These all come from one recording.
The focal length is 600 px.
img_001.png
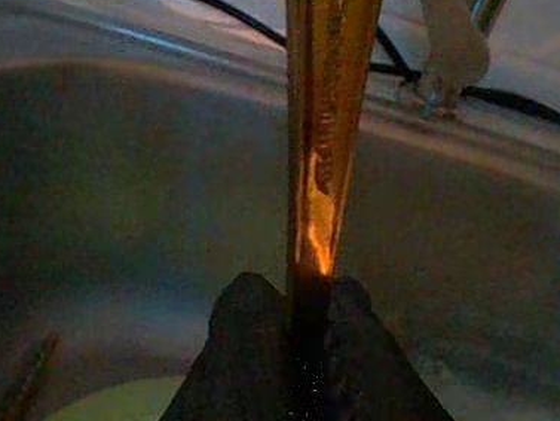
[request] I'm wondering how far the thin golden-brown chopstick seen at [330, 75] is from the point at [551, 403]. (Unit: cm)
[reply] 37.7
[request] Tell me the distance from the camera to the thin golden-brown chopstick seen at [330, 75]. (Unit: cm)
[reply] 7.1
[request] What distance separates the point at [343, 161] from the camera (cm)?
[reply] 7.4
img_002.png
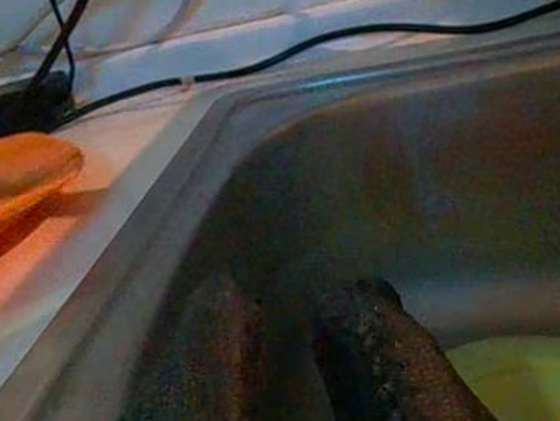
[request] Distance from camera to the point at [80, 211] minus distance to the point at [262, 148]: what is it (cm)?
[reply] -4.5
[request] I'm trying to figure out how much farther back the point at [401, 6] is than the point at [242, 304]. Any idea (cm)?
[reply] 35.0
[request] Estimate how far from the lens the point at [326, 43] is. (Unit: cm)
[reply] 45.0
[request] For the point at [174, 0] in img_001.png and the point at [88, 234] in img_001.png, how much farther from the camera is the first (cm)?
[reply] 6.3
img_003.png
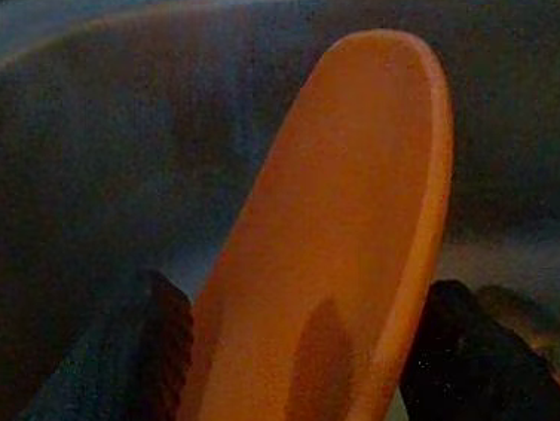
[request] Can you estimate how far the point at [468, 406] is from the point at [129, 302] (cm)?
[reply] 4.7
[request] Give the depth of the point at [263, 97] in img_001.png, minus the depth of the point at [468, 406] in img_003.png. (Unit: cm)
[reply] 24.4
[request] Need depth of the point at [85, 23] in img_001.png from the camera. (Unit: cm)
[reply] 31.6
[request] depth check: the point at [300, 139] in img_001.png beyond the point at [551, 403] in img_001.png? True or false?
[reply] False.
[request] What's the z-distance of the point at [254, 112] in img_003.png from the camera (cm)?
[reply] 29.7
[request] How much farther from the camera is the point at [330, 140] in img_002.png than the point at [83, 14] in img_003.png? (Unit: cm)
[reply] 10.2
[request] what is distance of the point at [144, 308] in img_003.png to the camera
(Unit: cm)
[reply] 8.1
